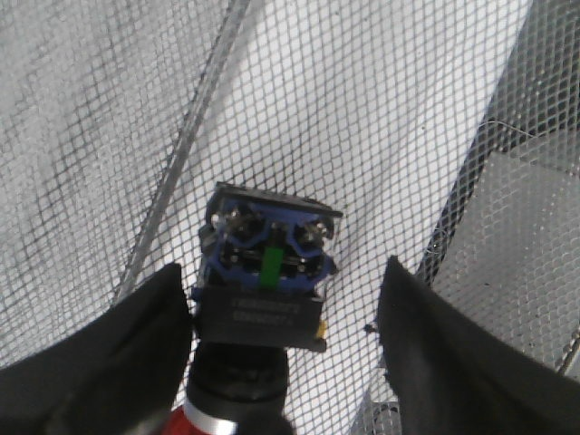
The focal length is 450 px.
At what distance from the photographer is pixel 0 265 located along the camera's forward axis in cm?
21.1

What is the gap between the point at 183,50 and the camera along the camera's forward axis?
0.208m

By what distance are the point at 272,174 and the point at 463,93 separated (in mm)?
107

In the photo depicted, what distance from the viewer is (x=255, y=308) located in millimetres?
117

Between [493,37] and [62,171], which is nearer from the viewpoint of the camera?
[62,171]

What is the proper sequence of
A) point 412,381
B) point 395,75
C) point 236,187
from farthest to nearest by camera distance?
point 395,75
point 236,187
point 412,381

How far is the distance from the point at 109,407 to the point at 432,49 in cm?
21.8

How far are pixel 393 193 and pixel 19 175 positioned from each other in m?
0.180

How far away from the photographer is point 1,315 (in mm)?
218

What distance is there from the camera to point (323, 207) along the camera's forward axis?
0.419 ft

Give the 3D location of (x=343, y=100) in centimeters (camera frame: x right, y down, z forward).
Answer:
(2.7, -5.0, 22.7)

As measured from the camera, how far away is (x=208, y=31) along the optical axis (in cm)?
21.1

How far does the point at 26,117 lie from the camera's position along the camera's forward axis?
20.4 cm

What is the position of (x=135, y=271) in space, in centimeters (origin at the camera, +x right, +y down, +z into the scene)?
(-7.7, 3.6, 22.3)

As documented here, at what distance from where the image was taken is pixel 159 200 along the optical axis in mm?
221

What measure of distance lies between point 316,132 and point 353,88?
2.9 centimetres

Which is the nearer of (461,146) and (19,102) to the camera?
(19,102)

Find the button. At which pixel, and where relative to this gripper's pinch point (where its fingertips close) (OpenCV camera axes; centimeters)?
[269,263], offset (-0.5, -1.6, 0.5)
